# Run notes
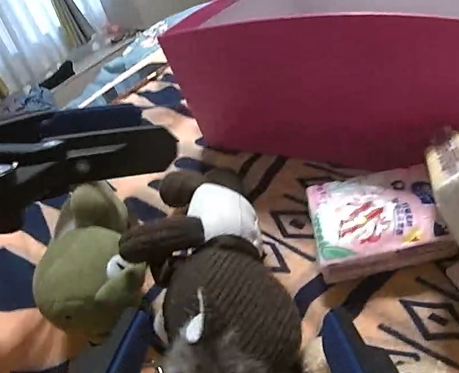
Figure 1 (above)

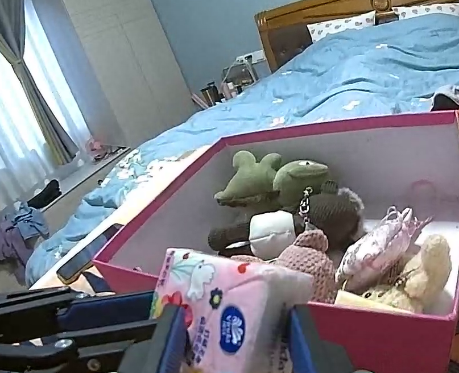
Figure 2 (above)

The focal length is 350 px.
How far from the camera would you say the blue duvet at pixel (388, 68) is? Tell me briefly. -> Around 127.3 cm.
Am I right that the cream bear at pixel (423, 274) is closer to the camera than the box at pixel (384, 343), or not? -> no
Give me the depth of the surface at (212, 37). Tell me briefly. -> Somewhere near 267.9 cm.
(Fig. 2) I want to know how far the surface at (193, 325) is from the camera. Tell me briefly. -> The surface at (193, 325) sits about 12.6 cm away.
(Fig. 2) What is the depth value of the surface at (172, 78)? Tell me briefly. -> It's about 299.2 cm away.
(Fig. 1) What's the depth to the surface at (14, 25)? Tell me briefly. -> Somewhere near 197.5 cm.
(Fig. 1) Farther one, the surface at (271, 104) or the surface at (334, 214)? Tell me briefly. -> The surface at (271, 104) is more distant.
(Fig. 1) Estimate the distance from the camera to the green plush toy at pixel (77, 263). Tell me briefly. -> Estimated at 15.6 cm.
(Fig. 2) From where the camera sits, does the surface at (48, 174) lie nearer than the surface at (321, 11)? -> no
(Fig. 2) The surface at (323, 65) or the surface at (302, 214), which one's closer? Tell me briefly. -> Should be the surface at (302, 214).
